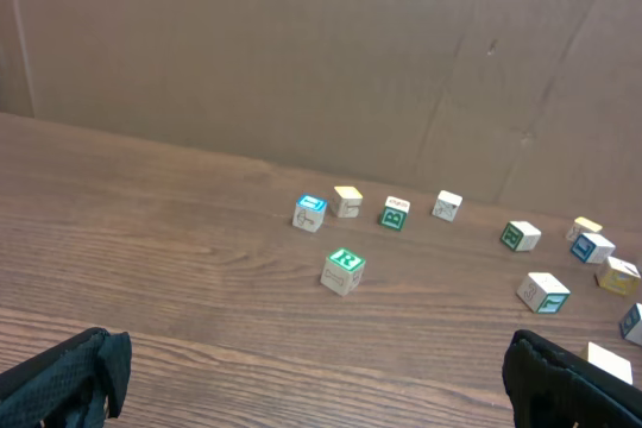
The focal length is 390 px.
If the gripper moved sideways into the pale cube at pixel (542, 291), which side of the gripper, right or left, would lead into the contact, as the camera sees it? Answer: right
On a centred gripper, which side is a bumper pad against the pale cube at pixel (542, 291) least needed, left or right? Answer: left
